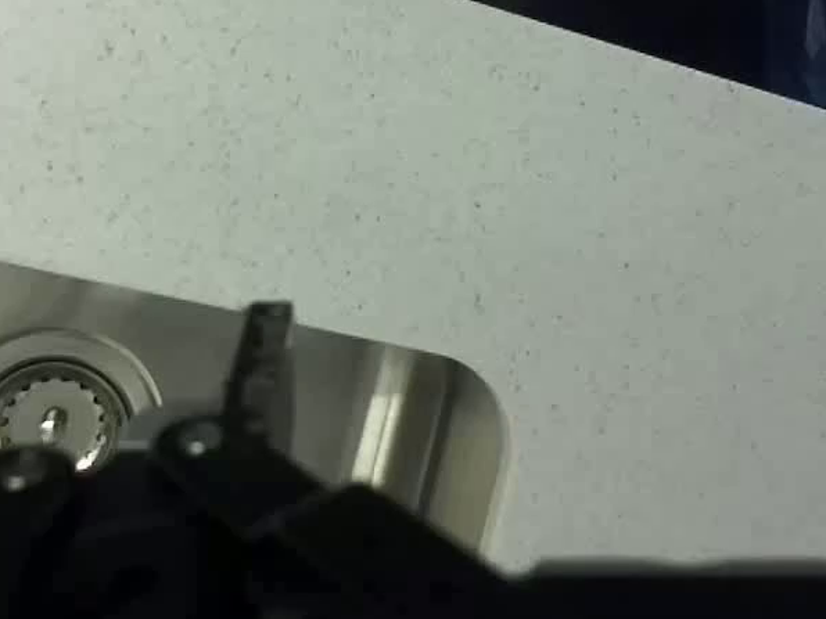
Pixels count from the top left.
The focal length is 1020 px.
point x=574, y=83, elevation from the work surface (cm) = 0
